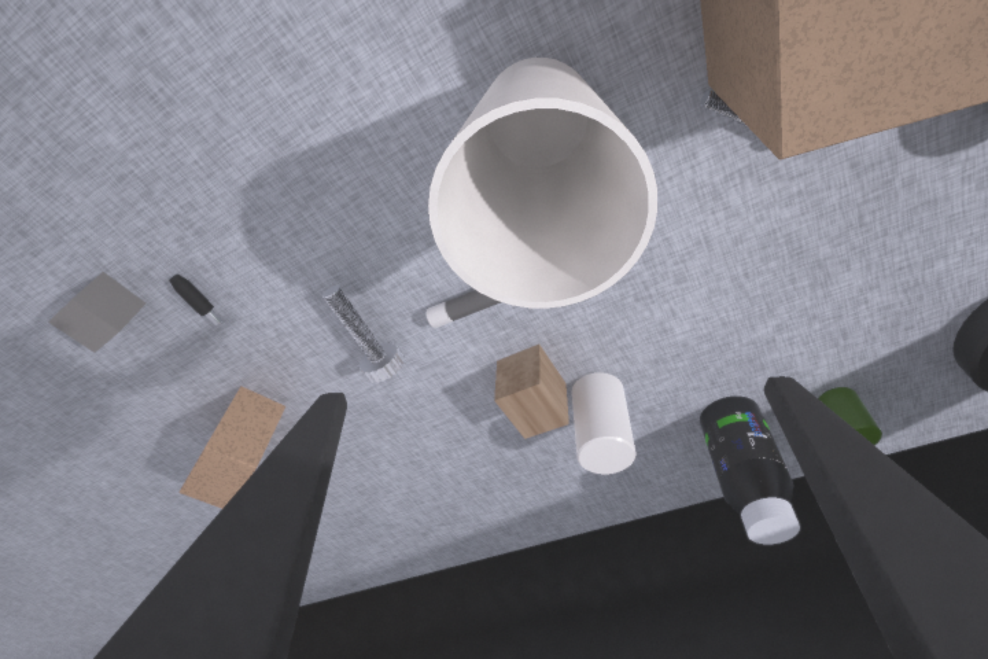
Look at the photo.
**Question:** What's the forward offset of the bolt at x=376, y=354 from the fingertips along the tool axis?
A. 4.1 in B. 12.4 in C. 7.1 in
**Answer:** C

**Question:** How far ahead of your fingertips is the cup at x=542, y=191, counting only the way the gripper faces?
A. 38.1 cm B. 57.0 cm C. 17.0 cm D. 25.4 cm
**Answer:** C

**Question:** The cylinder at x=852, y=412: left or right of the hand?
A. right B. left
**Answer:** A

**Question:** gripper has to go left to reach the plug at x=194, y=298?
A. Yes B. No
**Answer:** A

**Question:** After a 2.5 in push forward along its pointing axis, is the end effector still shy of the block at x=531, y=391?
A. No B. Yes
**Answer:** B

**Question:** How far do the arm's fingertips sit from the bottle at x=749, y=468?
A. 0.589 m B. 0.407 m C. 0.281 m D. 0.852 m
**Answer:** C

